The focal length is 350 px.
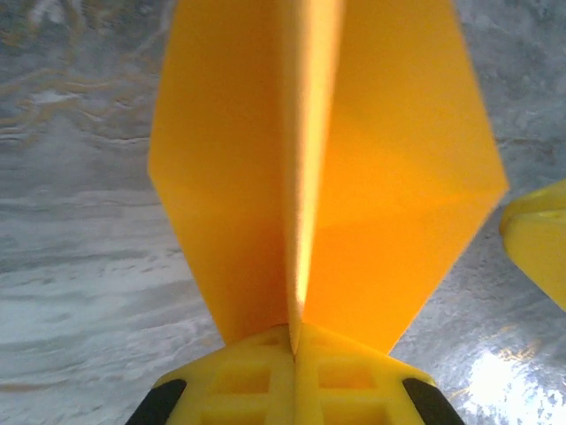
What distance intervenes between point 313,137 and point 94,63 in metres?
0.072

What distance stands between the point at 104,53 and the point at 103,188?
39 mm

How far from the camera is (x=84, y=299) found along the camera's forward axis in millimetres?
108

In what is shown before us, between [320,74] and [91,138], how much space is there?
0.077m

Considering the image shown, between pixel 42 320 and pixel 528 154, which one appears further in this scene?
pixel 528 154

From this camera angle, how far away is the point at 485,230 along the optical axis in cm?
16.6

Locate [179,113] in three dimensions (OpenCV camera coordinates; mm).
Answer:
(-33, -31, 108)

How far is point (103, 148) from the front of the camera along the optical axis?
103 millimetres

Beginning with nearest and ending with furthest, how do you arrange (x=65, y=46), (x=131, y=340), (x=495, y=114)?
(x=65, y=46) < (x=131, y=340) < (x=495, y=114)

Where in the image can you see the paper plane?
[327, 177]

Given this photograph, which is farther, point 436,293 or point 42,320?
point 436,293

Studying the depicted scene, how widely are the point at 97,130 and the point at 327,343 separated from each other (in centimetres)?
8.7

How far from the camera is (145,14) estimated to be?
0.100 metres

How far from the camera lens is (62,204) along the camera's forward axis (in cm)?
10.1

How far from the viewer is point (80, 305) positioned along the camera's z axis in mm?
108

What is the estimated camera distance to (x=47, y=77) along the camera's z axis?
95mm

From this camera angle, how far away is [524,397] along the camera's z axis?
20.3 centimetres

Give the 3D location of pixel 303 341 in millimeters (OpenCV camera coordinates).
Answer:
(4, 29, 78)
